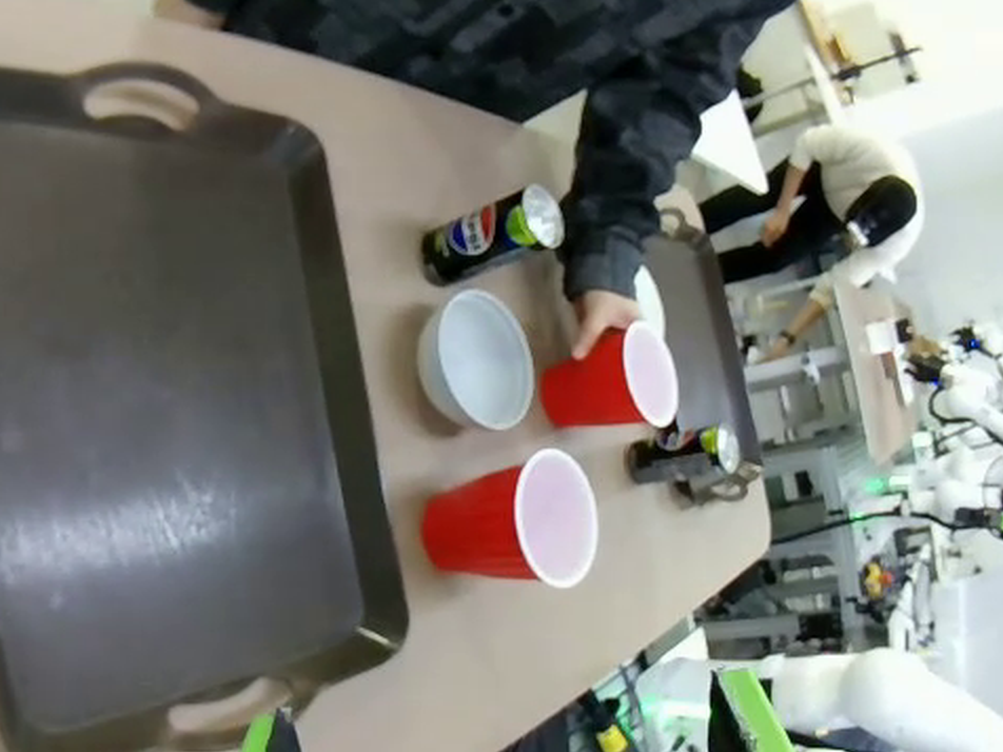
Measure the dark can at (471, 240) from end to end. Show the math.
Actual size ≈ 12.2 cm
Edges: (422, 258), (559, 210)
Size in pixels = √((559 − 422)² + (258 − 210)²) = 145 px
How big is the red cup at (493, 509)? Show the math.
Actual size ≈ 12.6 cm
Edges: (431, 500), (596, 524)
Size in pixels = √((596 − 431)² + (524 − 500)²) = 167 px
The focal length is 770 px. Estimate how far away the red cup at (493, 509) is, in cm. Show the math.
Distance = focal length × actual size / size in pixels = 770 × 12.6 / 167 = 58.1 cm
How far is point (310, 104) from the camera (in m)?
0.572
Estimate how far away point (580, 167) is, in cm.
77.0
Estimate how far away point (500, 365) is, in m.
0.661
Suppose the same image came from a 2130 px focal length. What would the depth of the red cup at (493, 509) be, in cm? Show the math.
Distance = focal length × actual size / size in pixels = 2130 × 12.6 / 167 = 160.7 cm
